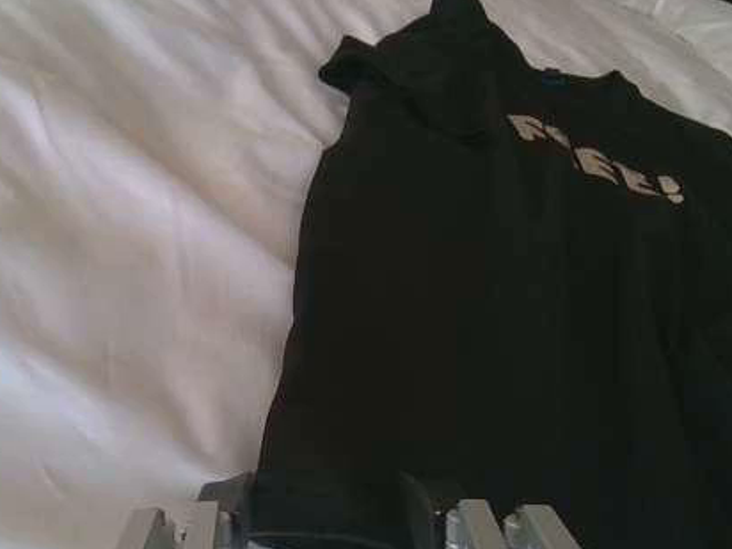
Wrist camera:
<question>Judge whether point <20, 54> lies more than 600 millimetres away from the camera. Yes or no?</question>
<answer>No.</answer>
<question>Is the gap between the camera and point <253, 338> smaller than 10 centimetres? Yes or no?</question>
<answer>No.</answer>
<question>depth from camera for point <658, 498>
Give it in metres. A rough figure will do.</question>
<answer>0.30</answer>
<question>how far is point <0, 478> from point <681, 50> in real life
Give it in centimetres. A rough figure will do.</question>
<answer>138</answer>
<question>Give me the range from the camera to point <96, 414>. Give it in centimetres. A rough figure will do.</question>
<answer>20</answer>
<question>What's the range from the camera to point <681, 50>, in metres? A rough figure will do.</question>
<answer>1.32</answer>
